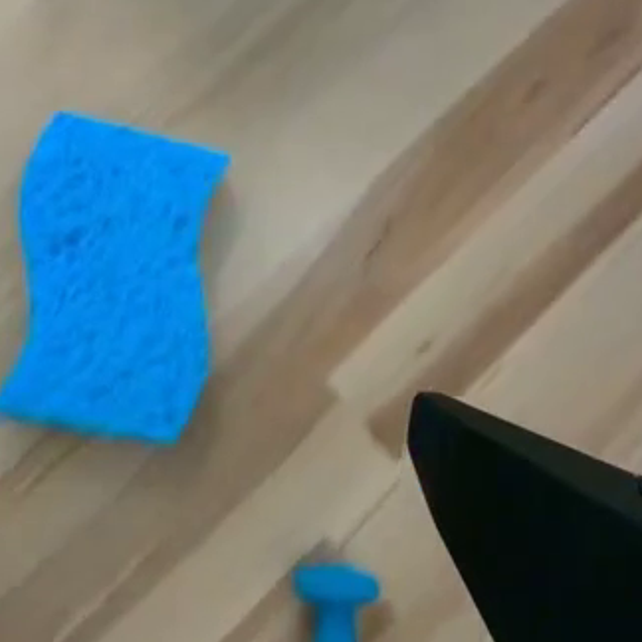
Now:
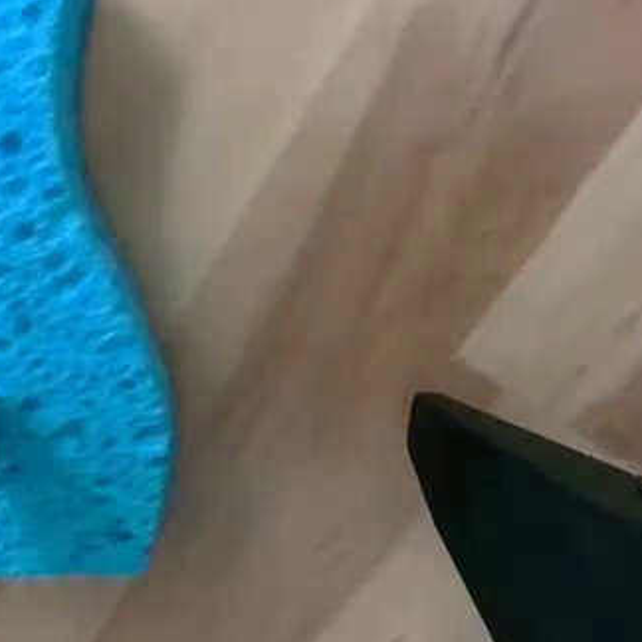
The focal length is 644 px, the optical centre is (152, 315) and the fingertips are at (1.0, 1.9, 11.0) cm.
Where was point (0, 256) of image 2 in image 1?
[158, 270]
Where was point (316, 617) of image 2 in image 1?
[235, 496]
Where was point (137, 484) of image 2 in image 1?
[187, 394]
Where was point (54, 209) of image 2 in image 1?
[188, 258]
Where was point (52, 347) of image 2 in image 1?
[168, 317]
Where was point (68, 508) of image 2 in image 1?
[149, 398]
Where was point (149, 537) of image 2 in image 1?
[184, 423]
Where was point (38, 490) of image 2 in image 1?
[137, 385]
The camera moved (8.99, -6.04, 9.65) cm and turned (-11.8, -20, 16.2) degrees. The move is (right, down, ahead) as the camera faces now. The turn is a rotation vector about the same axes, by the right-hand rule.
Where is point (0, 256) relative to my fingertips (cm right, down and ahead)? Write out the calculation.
Match in image 1: (158, 270)
Lens distortion: small
Corrected for the turn = (158, 270) rotated by (11.8, 20, -16.2) degrees = (361, 92)
Parallax in x = 361 - 0 = 361 px
Pixels from centre = 361 - 152 = 209 px
Depth = (focal length · move right - pixels from centre · move ahead) / parallax = (644 · 8.99 - 209 · 9.65) / 361 = (5789.56 - 2016.85) / 361 = 3772.71 / 361 = 10.5 cm
Right of the camera = (x - centre x) · depth / focal length = (0 - 152) · 10.5 / 644 = -2.5 cm
Down from the camera = (y - centre y) · depth / focal length = (256 - 315) · 10.5 / 644 = -1.0 cm
From the fingertips = (right, down, depth) - fingertips = (-2.5, -1.0, 10.5) - (1.0, 1.9, 11.0) = (-3.5, -2.9, -0.5) cm
Between the fingers? no
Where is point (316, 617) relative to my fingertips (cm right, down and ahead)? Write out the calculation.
Match in image 1: (235, 496)
Lens distortion: small
Corrected for the turn = (235, 496) rotated by (11.8, 20, -16.2) degrees = (510, 306)
Parallax in y = 306 - 617 = -311 px
Pixels from centre = 306 - 315 = -9 px
Depth = (focal length · move down - pixels from centre · move ahead) / parallax = (644 · (-6.04) - (-9) · 9.65) / (-311) = (-3889.76 - (-86.85)) / (-311) = -3802.91 / (-311) = 12.2 cm
Right of the camera = (x - centre x) · depth / focal length = (316 - 152) · 12.2 / 644 = 3.1 cm
Down from the camera = (y - centre y) · depth / focal length = (617 - 315) · 12.2 / 644 = 5.7 cm
From the fingertips = (right, down, depth) - fingertips = (3.1, 5.7, 12.2) - (1.0, 1.9, 11.0) = (2.1, 3.8, 1.2) cm
Between the fingers? no
